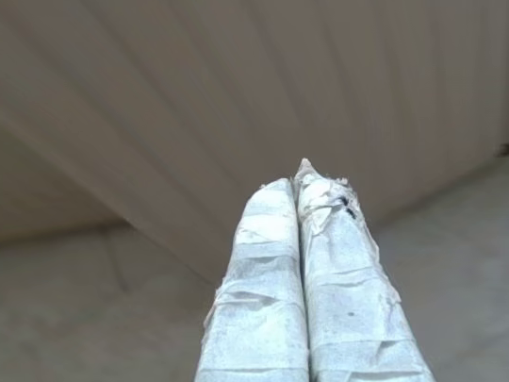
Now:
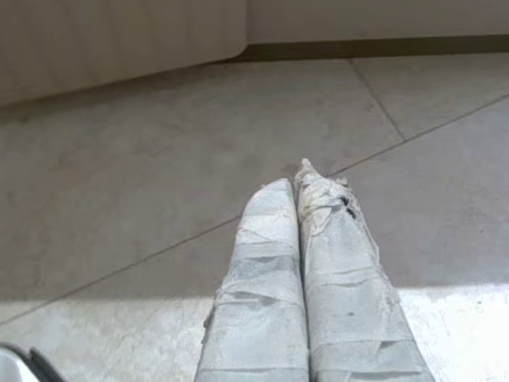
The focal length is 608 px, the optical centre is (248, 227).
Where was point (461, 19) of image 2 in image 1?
out of view
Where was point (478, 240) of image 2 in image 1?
out of view
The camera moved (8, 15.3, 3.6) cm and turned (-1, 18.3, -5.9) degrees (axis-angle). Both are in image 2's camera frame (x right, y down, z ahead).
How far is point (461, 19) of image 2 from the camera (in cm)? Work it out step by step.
In image 1: out of view, so can't triangulate
Depth by eye ≈ 82.6 cm
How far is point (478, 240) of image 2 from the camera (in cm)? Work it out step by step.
In image 1: out of view, so can't triangulate
Depth by eye ≈ 79.7 cm
